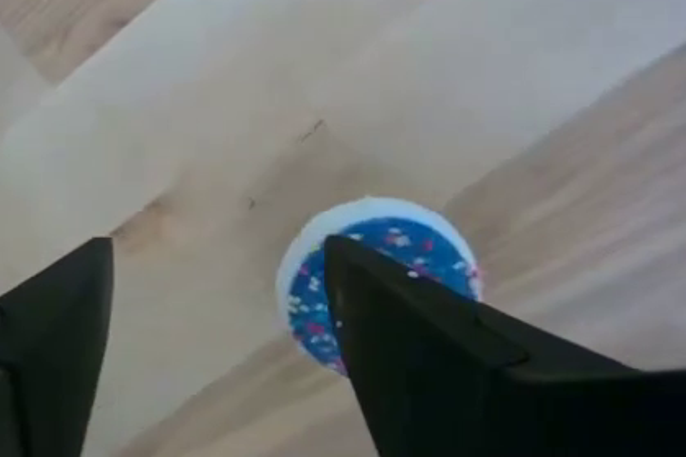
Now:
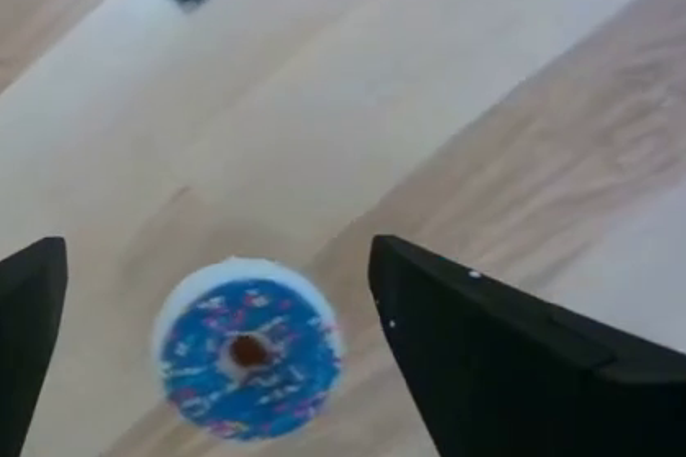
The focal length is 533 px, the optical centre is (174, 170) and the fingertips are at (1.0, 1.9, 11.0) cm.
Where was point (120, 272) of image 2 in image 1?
[248, 205]
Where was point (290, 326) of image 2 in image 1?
[433, 268]
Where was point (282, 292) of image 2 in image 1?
[424, 232]
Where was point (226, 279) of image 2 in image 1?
[364, 217]
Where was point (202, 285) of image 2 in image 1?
[337, 224]
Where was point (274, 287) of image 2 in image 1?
[415, 227]
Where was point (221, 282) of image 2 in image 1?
[359, 220]
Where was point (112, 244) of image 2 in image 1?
[242, 175]
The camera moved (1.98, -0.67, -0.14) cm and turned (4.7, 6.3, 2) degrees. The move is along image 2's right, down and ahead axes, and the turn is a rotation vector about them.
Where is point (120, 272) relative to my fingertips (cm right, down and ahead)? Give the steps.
Match in image 1: (248, 205)
Lens distortion: small
With the camera's turn undone = (248, 205) rotated by (-4.7, -6.3, -2) degrees = (191, 247)
Disparity in x = 191 − 120 = 71 px
Pixels from centre = 191 − 174 = 17 px
Depth = (focal length × move right − pixels from centre × move ahead) / disparity = (533 × 1.98 − 17 × (-0.14)) / 71 = (1055.34 − (-2.38)) / 71 = 1057.72 / 71 = 14.9 cm
Right of the camera = (x − centre x) × depth / focal length = (120 − 174) × 14.9 / 533 = -1.5 cm
Down from the camera = (y − centre y) × depth / focal length = (272 − 170) × 14.9 / 533 = 2.9 cm
Offset = (right, down, depth) − fingertips = (-1.5, 2.9, 14.9) − (1.0, 1.9, 11.0) = (-2.5, 1.0, 3.9) cm
Would closing now pinch that exact spot? no
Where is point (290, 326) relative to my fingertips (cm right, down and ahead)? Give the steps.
Match in image 1: (433, 268)
Lens distortion: small
With the camera's turn undone = (433, 268) rotated by (-4.7, -6.3, -2) degrees = (372, 300)
Disparity in x = 372 − 290 = 82 px
Pixels from centre = 372 − 174 = 198 px
Depth = (focal length × move right − pixels from centre × move ahead) / disparity = (533 × 1.98 − 198 × (-0.14)) / 82 = (1055.34 − (-27.72)) / 82 = 1083.06 / 82 = 13.2 cm
Right of the camera = (x − centre x) × depth / focal length = (290 − 174) × 13.2 / 533 = 2.9 cm
Down from the camera = (y − centre y) × depth / focal length = (326 − 170) × 13.2 / 533 = 3.9 cm
Offset = (right, down, depth) − fingertips = (2.9, 3.9, 13.2) − (1.0, 1.9, 11.0) = (1.9, 2.0, 2.2) cm
Would closing now pinch that exact spot? no
